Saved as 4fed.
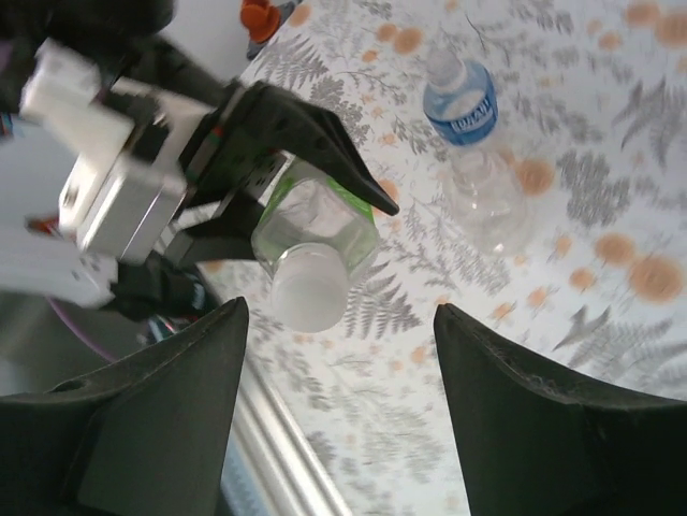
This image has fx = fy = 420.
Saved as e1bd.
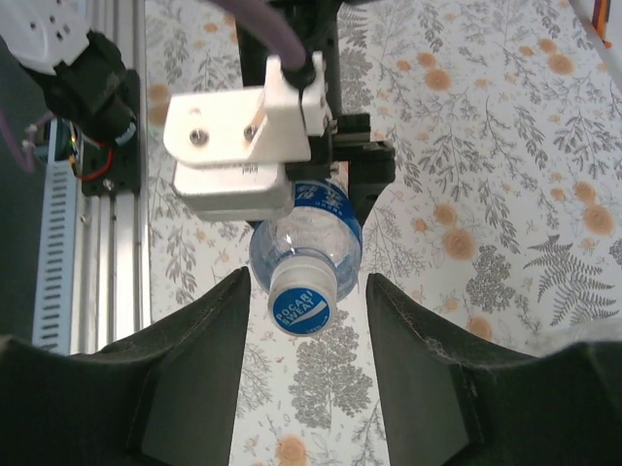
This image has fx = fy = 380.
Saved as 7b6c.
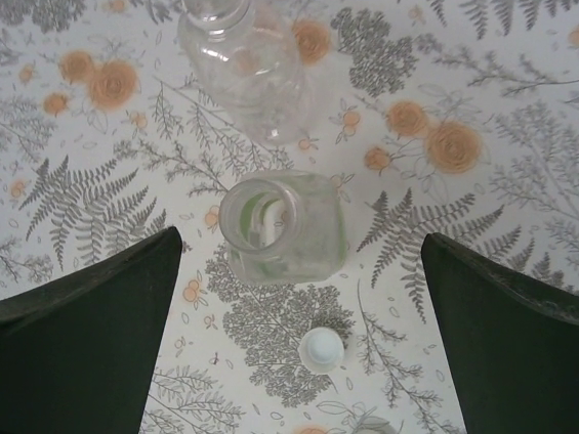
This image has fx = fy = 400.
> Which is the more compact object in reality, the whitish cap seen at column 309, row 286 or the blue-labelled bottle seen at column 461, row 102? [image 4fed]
The whitish cap.
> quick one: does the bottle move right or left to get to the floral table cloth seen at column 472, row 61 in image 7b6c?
Right.
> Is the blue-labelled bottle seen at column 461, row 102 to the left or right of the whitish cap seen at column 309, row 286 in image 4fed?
Right.
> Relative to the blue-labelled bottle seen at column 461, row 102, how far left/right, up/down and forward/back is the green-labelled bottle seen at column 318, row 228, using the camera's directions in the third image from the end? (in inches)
Left: 4 inches / down: 5 inches / back: 6 inches.
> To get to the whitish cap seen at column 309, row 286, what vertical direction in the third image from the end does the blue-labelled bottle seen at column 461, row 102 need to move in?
Down.
